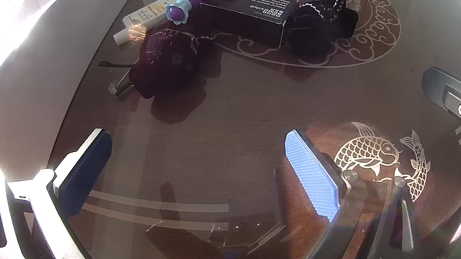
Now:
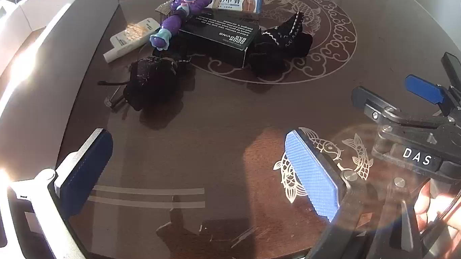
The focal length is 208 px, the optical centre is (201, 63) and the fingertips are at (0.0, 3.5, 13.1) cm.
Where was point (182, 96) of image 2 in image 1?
[204, 84]
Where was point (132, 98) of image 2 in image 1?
[139, 81]
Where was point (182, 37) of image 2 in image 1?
[205, 11]
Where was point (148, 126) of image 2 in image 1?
[161, 119]
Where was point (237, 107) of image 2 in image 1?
[274, 96]
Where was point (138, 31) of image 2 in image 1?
[154, 10]
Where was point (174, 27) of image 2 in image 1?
out of view
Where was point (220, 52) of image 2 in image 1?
[251, 30]
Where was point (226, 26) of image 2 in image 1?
out of view
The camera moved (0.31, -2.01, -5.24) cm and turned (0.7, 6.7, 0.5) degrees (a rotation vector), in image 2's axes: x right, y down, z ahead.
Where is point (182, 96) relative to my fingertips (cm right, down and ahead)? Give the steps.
In image 1: (204, 84)
Lens distortion: too large to triangulate
Depth by eye: about 25.0 cm
Right of the camera = (x - centre x) * depth / focal length = (182 - 201) * 25.0 / 208 = -2.3 cm
Down from the camera = (y - centre y) * depth / focal length = (96 - 63) * 25.0 / 208 = 4.0 cm
Offset = (right, down, depth) - fingertips = (-2.3, 4.0, 25.0) - (0.0, 3.5, 13.1) = (-2.3, 0.5, 11.9) cm
Between the fingers? no
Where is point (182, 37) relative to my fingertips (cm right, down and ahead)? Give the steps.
In image 1: (205, 11)
Lens distortion: small
Corrected for the turn = (205, 11) rotated by (-0.7, -6.7, -0.5) degrees = (180, 14)
Parallax in y = 14 - 37 = -23 px
Pixels from centre = 14 - 63 = -49 px
Depth = (focal length * move down - pixels from centre * move ahead) / parallax = (208 * (-2.01) - (-49) * (-5.24)) / (-23) = (-418.08 - 256.76) / (-23) = -674.84 / (-23) = 29.3 cm
Right of the camera = (x - centre x) * depth / focal length = (182 - 201) * 29.3 / 208 = -2.7 cm
Down from the camera = (y - centre y) * depth / focal length = (37 - 63) * 29.3 / 208 = -3.7 cm
Offset = (right, down, depth) - fingertips = (-2.7, -3.7, 29.3) - (0.0, 3.5, 13.1) = (-2.7, -7.2, 16.2) cm
Between the fingers? no
